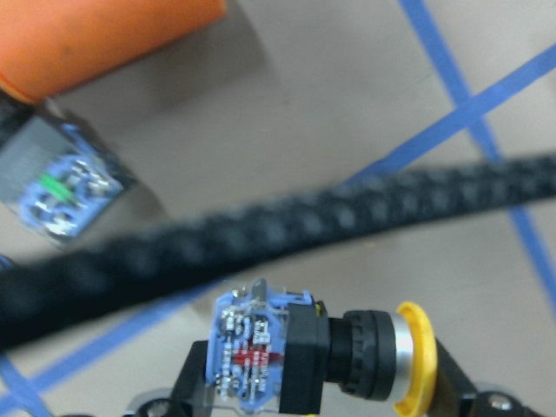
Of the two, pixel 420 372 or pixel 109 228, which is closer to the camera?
pixel 420 372

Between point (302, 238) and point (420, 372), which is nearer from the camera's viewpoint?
point (420, 372)

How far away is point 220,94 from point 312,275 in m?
0.093

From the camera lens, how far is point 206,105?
176mm

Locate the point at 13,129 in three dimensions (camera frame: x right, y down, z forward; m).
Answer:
(-0.094, -0.028, 0.141)

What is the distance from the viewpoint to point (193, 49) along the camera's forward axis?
0.564 feet

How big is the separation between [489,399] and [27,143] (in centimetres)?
16.3

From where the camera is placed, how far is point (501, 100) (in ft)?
0.628

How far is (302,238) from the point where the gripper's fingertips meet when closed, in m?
0.053

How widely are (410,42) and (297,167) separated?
7.6cm

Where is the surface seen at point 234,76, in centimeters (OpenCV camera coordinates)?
(-2.0, -5.8, 17.5)

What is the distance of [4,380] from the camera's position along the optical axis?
0.181 meters

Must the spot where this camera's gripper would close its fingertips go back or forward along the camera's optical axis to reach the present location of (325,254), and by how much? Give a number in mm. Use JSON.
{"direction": "forward", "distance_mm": 31}

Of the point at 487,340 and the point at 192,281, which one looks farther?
the point at 487,340

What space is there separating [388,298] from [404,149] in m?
0.073

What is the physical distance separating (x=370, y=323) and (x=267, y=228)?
69 mm

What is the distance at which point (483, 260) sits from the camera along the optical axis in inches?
7.96

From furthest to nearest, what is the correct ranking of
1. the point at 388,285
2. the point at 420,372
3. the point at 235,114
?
1. the point at 388,285
2. the point at 235,114
3. the point at 420,372

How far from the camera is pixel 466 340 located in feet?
0.682

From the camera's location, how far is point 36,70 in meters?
0.133

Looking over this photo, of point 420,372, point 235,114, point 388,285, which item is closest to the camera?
point 420,372

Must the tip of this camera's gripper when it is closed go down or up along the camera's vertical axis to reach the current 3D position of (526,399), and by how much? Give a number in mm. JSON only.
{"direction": "down", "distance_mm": 45}

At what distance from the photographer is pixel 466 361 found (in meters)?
0.210

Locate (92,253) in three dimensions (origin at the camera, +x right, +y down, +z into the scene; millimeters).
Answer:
(-82, 19, 175)

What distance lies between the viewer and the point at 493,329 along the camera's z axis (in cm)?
20.9

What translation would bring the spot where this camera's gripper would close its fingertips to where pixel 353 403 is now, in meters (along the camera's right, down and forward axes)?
(0.025, 0.041, 0.045)
